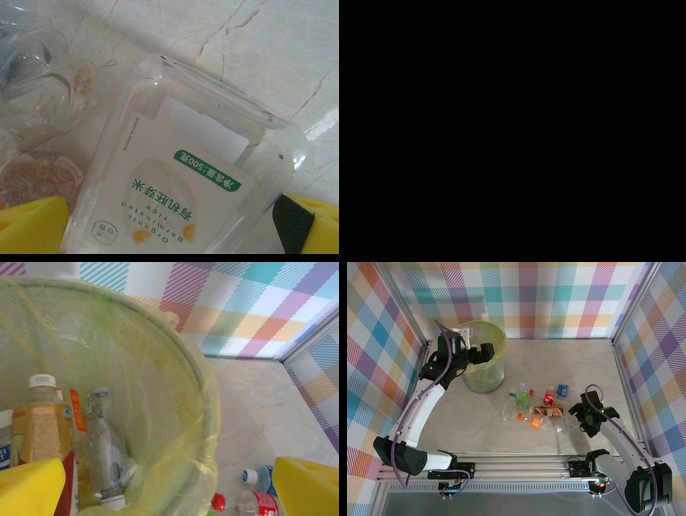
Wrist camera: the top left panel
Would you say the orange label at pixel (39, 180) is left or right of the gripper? left
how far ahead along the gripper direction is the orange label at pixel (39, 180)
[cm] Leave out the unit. 3.9
